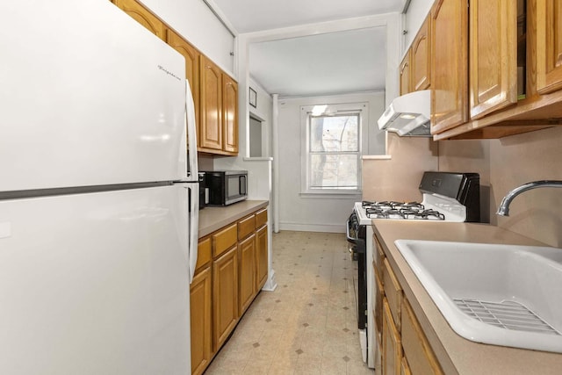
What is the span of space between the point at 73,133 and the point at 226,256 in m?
1.27

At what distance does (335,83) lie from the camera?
4.46m

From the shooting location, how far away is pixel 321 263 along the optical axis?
356 cm

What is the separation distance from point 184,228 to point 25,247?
1.90 feet

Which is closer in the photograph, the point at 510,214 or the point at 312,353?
the point at 510,214

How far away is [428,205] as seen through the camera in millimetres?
2223

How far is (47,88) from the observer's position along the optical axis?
639 millimetres

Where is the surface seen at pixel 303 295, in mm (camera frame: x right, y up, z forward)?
(211, -1017, 2666)

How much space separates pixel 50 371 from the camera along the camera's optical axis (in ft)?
2.15

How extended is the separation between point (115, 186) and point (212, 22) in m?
2.23

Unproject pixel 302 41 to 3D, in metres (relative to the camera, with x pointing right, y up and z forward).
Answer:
(0.24, 1.61, 3.13)

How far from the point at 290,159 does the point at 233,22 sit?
2810 mm

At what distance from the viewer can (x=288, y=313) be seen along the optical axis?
2350 mm

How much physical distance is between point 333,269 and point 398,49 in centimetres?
238

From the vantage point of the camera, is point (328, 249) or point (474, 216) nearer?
point (474, 216)

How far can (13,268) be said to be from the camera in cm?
58

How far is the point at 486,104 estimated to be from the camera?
3.09 ft

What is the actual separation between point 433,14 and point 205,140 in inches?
65.8

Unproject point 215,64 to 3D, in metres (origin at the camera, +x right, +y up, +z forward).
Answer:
(-0.55, 1.03, 2.37)

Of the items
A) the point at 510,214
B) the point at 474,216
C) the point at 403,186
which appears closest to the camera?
the point at 510,214

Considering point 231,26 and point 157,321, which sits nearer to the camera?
point 157,321

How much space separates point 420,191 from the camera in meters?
2.40

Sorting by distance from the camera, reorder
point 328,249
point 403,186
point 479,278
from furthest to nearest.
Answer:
1. point 328,249
2. point 403,186
3. point 479,278
